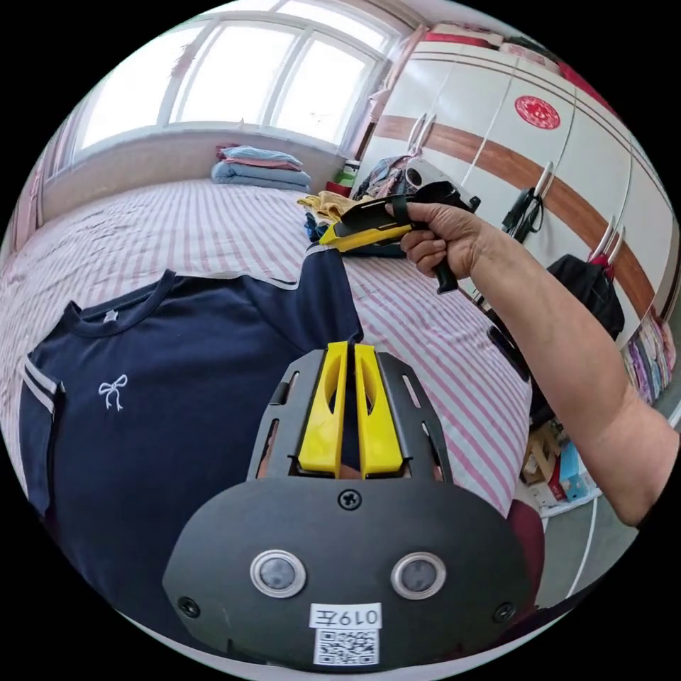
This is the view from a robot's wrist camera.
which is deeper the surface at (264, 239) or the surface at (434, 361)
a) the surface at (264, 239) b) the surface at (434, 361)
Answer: a)
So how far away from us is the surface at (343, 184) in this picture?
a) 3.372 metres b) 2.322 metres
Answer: b)
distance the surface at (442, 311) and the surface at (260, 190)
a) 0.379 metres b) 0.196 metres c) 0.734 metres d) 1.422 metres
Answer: d)
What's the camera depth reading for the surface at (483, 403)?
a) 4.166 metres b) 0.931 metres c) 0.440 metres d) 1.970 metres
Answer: c)
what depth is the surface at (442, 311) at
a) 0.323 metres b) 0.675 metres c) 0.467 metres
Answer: b)
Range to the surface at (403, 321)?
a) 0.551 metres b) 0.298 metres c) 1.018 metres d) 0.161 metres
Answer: a)
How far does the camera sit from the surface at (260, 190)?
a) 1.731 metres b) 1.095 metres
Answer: b)
